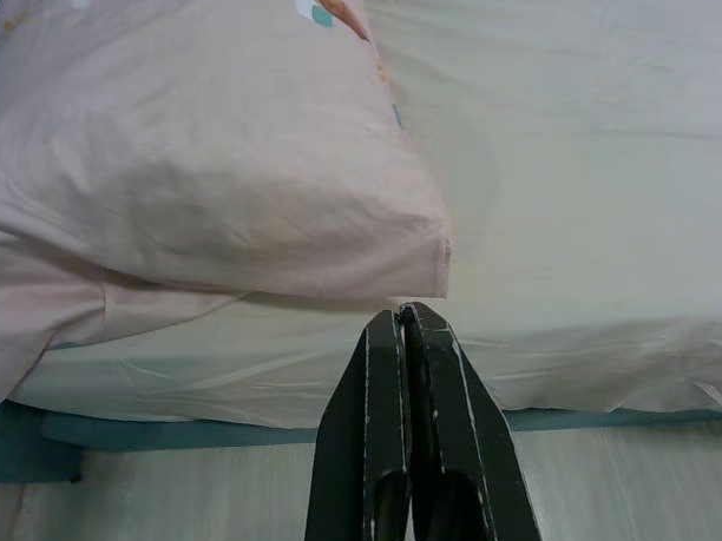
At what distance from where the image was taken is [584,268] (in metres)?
0.418

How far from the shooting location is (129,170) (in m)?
0.301

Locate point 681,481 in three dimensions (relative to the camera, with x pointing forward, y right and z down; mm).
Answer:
(801, 548, 362)

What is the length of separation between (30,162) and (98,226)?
0.055 meters

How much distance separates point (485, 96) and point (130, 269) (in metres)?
0.392

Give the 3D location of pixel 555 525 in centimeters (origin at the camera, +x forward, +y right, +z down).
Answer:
(75.1, 31.0, 40.8)

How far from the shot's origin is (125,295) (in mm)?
383

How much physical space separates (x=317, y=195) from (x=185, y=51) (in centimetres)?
15.7

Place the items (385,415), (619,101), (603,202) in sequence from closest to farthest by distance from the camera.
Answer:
(385,415)
(603,202)
(619,101)

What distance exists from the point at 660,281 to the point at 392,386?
42.5cm

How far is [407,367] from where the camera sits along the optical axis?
88mm

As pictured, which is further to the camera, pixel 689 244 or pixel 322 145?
pixel 689 244

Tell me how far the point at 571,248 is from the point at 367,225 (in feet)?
0.697

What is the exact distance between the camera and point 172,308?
1.286 feet

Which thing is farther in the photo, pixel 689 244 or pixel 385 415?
pixel 689 244

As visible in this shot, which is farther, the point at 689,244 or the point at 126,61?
the point at 689,244

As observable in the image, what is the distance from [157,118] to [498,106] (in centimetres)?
34.6

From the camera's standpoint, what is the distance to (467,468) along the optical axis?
65 millimetres

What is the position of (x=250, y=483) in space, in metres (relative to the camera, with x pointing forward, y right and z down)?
(0.741, -0.175, 0.335)

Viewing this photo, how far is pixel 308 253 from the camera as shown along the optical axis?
0.339m

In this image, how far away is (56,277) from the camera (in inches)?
14.16

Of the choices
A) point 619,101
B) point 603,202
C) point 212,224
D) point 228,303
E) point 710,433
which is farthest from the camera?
point 710,433

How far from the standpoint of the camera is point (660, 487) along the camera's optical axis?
793 millimetres
